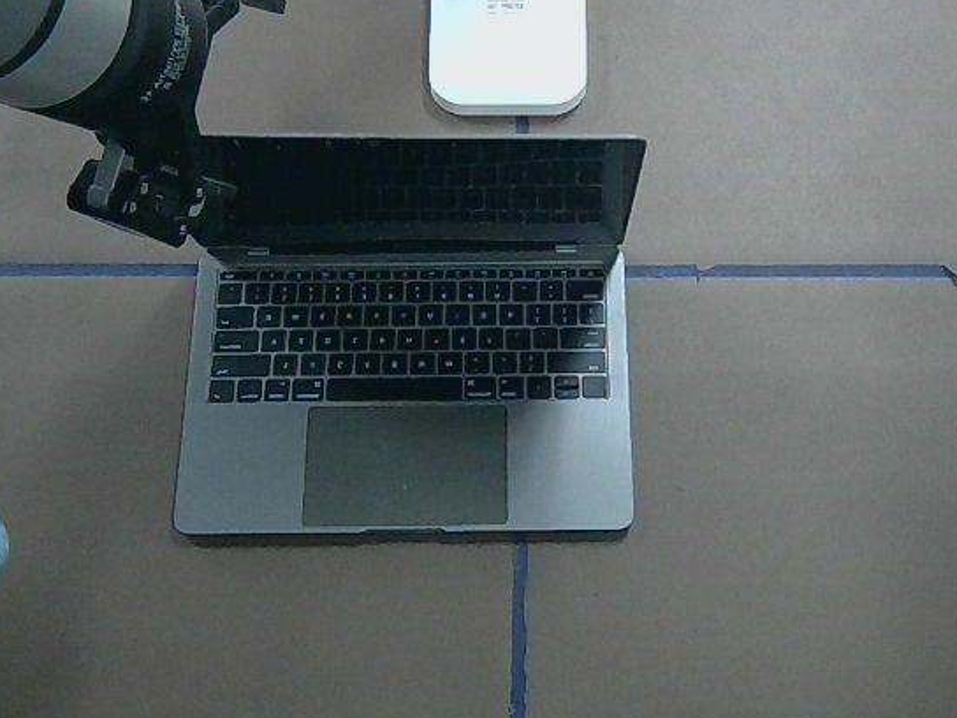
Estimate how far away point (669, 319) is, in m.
0.886
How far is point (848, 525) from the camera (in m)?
0.830
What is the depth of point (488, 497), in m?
0.826
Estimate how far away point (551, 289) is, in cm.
88.7
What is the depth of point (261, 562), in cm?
82.2
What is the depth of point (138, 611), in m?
0.807
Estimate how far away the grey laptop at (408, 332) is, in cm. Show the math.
Endpoints: (189, 332), (627, 332)
Physical size ~ 31.0 cm
Size in pixels = 627 - 189 = 438 px
Focal length ~ 1230 px
Depth = focal length * physical size / size in pixels = 1230 * 31.0 / 438 = 87.1 cm
